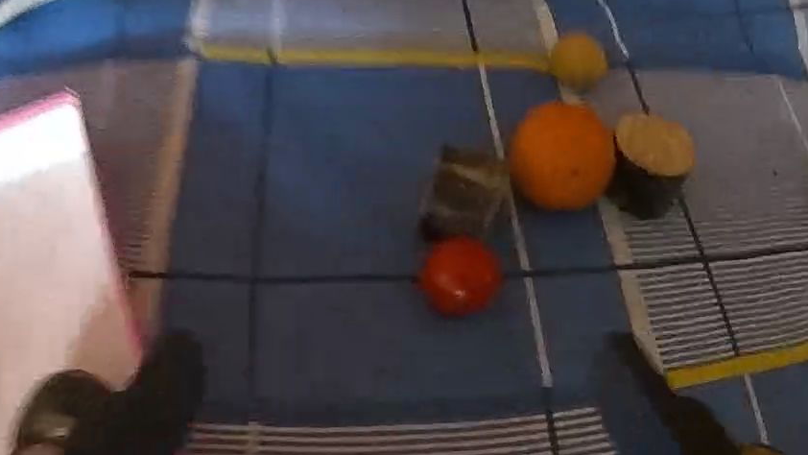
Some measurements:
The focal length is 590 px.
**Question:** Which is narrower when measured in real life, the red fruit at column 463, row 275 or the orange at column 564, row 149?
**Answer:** the red fruit

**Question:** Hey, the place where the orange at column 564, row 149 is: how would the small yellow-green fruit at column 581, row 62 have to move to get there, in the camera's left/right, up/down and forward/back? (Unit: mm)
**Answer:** 23 millimeters to the left, then 41 millimeters down, then 50 millimeters back

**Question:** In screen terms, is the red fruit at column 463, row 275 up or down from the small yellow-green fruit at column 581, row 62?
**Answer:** down

